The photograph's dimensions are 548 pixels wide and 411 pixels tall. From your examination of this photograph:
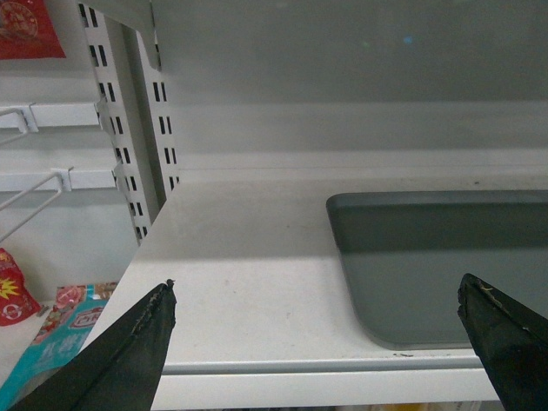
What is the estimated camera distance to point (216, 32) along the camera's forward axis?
18.61 inches

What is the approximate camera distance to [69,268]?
64.3 cm

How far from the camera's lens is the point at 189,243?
1.380 ft

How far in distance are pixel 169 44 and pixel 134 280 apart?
1.033 feet

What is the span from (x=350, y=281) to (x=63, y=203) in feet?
1.607

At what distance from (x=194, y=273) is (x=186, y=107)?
26.4 cm

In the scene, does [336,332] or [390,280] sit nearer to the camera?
[336,332]

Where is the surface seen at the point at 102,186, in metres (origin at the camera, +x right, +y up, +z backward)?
(-0.269, 0.030, -0.555)

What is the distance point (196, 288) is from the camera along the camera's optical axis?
348 mm

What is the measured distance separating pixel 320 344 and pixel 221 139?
1.171 ft

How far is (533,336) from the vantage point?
7.2cm

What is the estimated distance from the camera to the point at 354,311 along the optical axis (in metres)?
0.305

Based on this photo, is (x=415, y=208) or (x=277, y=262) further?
(x=415, y=208)

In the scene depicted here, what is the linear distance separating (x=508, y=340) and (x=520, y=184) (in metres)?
0.574

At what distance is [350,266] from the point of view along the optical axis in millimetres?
362

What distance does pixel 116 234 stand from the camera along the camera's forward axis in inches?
24.26

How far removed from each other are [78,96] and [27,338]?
419 mm

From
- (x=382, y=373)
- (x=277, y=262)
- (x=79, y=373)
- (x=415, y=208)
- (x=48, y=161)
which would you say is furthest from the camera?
(x=48, y=161)

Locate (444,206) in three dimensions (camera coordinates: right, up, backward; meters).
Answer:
(0.234, -0.001, -0.476)

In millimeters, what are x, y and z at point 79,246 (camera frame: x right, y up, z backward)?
(-342, -72, -621)

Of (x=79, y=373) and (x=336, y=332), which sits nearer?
(x=79, y=373)

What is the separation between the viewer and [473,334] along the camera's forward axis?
3.61 inches

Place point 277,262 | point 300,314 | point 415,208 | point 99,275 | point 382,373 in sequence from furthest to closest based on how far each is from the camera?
point 99,275 > point 415,208 > point 277,262 > point 300,314 > point 382,373
